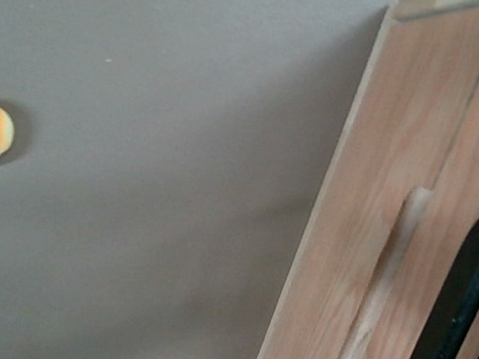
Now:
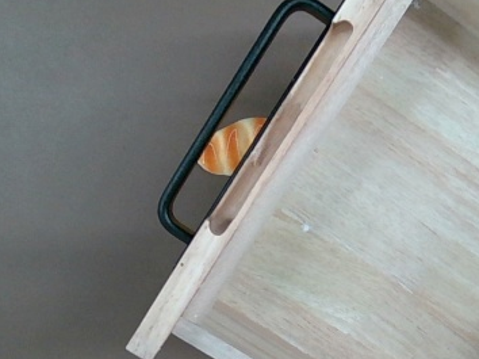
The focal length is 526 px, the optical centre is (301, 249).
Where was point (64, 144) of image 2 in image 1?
out of view
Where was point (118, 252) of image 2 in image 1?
out of view
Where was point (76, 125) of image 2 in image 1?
out of view
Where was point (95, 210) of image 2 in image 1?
out of view
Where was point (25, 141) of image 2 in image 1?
out of view
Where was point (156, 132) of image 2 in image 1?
out of view
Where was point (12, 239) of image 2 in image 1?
out of view
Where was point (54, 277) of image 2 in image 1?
out of view
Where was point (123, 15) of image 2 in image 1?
out of view
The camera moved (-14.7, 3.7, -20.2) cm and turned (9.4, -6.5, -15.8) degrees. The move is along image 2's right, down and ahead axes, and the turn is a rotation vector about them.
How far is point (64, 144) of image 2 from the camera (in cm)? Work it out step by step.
Match in image 1: out of view, so can't triangulate
Depth by eye ≈ 56.7 cm
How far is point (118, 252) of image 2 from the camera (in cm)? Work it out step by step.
Match in image 1: out of view, so can't triangulate
Depth by eye ≈ 59.2 cm
